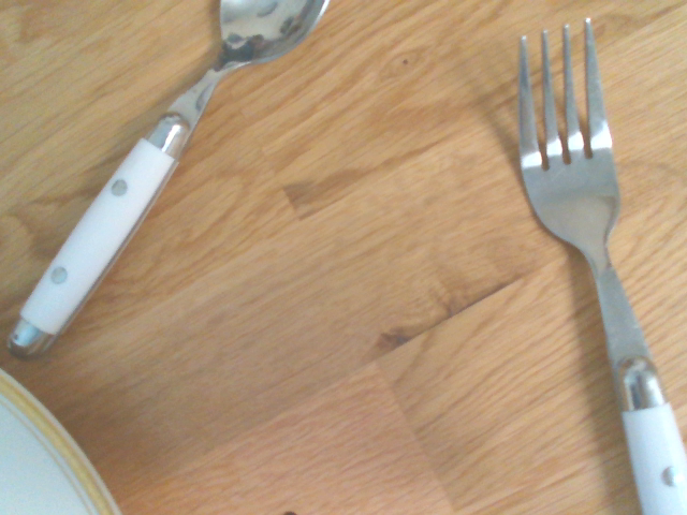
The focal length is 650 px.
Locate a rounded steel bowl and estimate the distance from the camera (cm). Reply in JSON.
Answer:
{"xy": [262, 26], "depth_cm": 21.0}

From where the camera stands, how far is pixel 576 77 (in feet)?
0.677

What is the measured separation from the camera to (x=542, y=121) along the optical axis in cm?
20.6

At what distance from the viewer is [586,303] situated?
0.648 ft

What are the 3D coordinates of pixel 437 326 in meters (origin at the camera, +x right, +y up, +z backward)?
(0.028, -0.023, -0.200)

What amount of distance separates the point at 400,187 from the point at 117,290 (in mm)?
96

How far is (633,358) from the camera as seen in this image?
0.182 m

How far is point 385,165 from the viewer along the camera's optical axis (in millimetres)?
207

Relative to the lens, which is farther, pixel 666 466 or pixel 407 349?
pixel 407 349

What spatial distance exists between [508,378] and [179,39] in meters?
0.152

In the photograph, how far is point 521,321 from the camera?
198mm

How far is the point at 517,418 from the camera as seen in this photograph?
19.4 cm

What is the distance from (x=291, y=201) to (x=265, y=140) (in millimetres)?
22

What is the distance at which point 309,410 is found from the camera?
199mm

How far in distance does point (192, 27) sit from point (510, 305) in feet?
0.450

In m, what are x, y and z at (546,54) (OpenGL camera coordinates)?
(0.062, 0.061, -0.203)

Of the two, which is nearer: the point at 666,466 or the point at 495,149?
the point at 666,466
